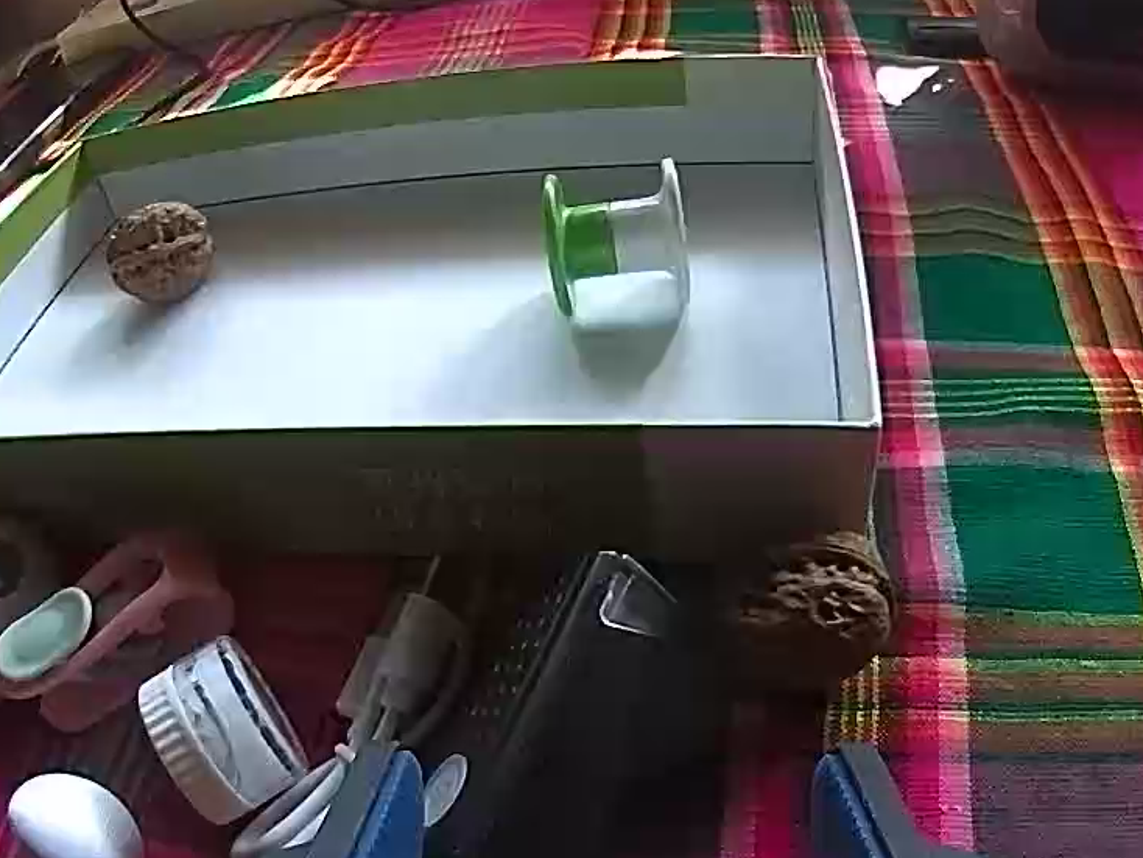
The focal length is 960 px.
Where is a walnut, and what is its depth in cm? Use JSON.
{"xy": [161, 251], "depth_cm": 23.8}
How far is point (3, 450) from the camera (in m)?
0.171
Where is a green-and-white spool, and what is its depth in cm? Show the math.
Position in the image: (618, 237)
Edges: (545, 248), (686, 233)
Apparent size = sqrt((686 - 545)**2 + (248 - 233)**2) = 142 px
Real size ~ 3.2 cm
Distance from the camera = focal length * real size / apparent size = 960 * 3.2 / 142 = 21.6 cm
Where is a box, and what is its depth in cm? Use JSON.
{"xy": [377, 377], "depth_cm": 21.9}
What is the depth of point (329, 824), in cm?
9.7
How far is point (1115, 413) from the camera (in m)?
0.187
